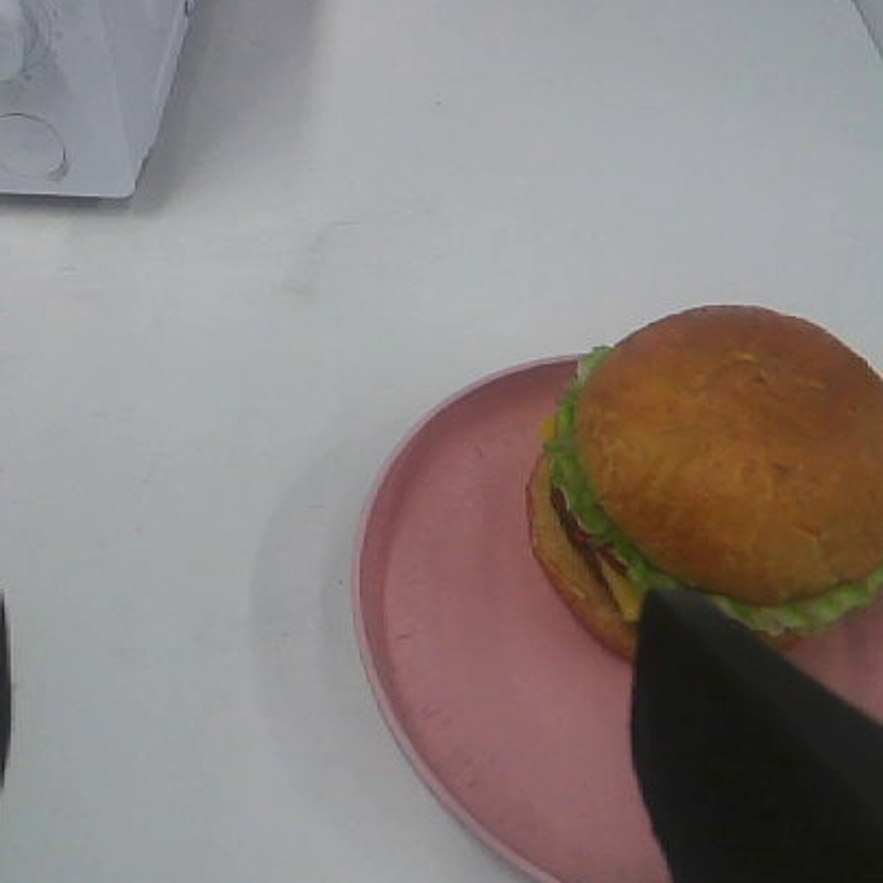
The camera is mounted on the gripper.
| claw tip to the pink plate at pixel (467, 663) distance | 260 millimeters |
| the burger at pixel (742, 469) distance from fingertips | 219 millimeters |
